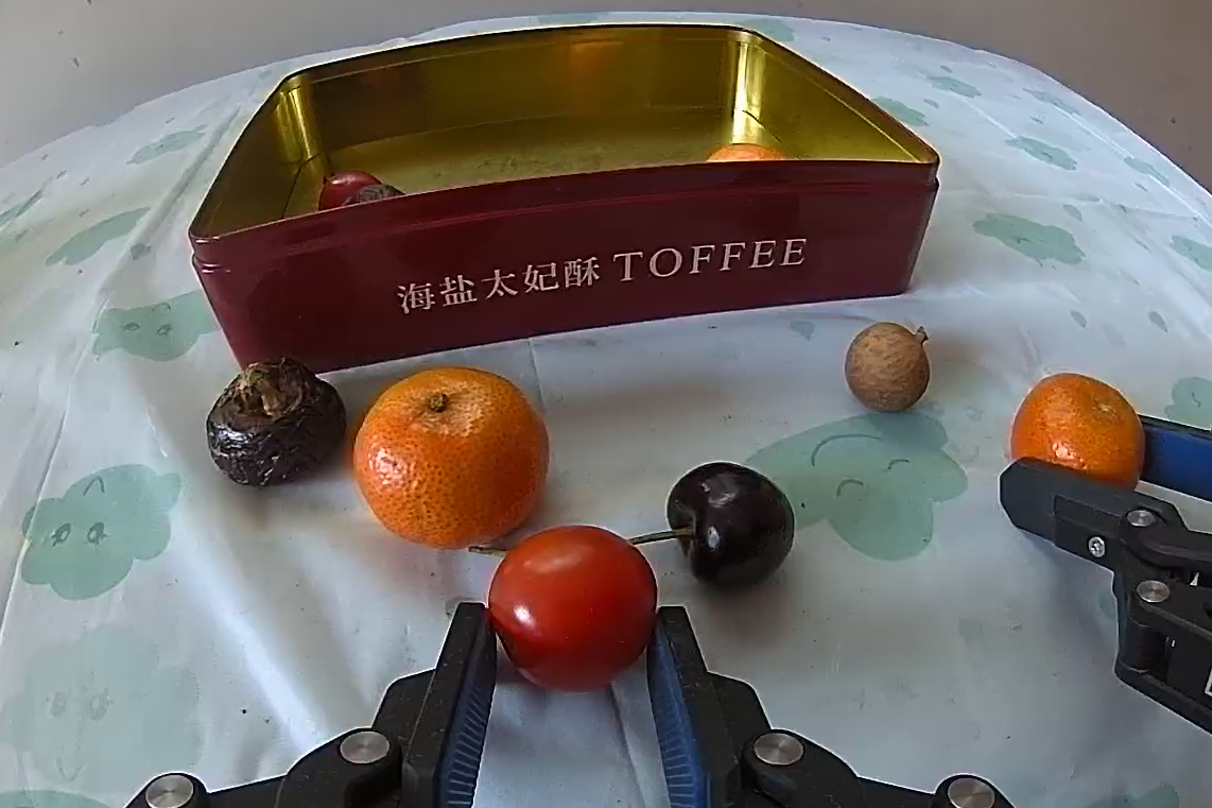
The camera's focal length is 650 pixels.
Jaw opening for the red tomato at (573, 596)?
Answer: I'd put it at 2.9 cm.
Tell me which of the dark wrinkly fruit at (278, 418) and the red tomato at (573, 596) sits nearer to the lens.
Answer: The red tomato sits closer.
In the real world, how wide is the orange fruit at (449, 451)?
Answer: About 4.2 cm.
